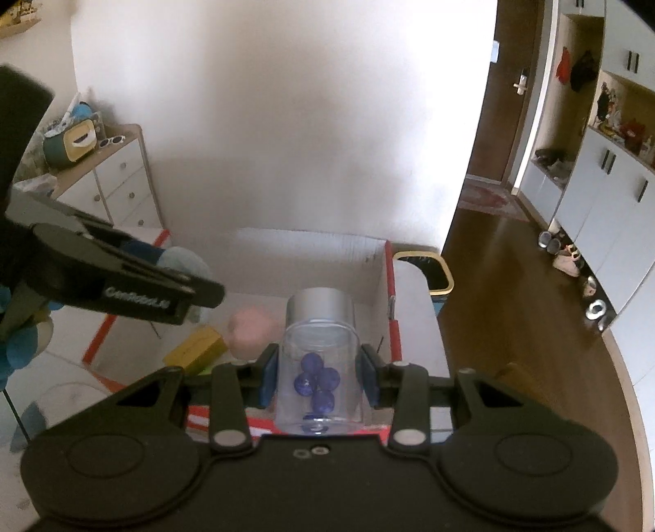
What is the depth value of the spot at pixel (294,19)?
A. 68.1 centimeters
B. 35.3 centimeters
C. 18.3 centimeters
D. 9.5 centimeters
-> A
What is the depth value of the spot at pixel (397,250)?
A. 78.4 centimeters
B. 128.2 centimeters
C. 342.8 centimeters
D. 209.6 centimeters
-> B
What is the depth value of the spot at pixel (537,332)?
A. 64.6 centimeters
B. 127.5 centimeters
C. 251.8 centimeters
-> B
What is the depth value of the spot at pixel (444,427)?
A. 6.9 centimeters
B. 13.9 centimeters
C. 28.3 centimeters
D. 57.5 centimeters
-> C
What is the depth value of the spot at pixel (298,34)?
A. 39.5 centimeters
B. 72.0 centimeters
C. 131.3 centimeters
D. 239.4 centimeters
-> B
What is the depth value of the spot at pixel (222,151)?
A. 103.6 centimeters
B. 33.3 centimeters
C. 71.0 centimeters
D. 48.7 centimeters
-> A
